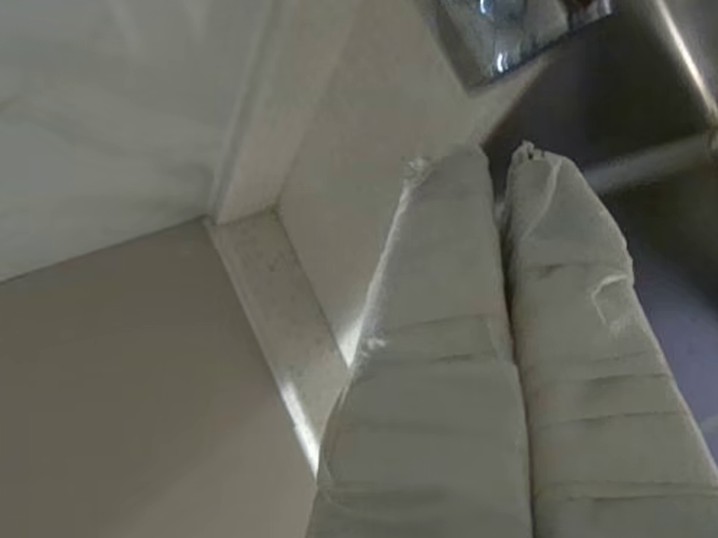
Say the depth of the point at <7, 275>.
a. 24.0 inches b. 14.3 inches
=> a.
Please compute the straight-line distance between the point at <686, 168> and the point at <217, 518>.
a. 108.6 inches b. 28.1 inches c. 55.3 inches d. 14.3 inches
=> d.
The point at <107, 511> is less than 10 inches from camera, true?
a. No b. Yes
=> a.
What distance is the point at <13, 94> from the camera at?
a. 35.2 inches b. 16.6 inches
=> b.
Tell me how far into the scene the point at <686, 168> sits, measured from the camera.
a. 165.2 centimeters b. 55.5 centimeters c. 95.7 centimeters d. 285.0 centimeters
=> b.
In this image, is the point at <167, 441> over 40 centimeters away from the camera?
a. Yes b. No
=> a.
